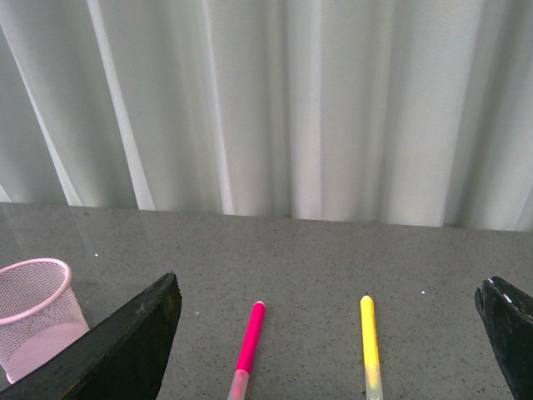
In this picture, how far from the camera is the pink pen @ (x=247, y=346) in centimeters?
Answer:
42.8
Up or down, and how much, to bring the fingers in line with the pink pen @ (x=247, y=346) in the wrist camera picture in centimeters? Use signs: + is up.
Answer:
-28.2
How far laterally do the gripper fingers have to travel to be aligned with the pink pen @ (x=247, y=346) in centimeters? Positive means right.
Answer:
-6.4
